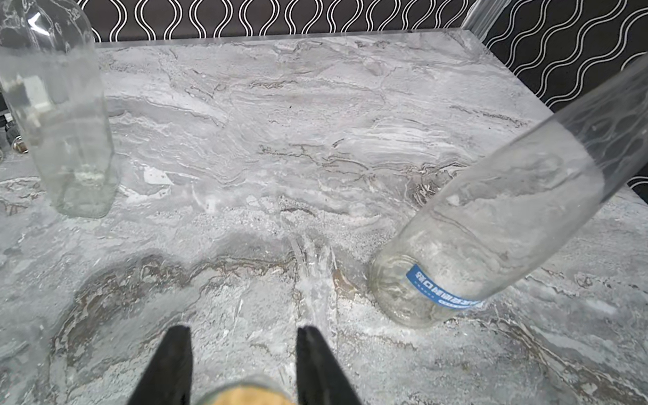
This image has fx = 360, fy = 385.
Input: farther from camera: the point at (x=309, y=163) or the point at (x=457, y=33)?
Output: the point at (x=457, y=33)
Input: farther from camera: the point at (x=34, y=194) or the point at (x=201, y=90)?
Output: the point at (x=201, y=90)
Input: farther from camera: the point at (x=151, y=91) or the point at (x=636, y=243)?
Output: the point at (x=636, y=243)
Input: Guess how far the point at (x=106, y=74) is from the lens.
Output: 411 mm
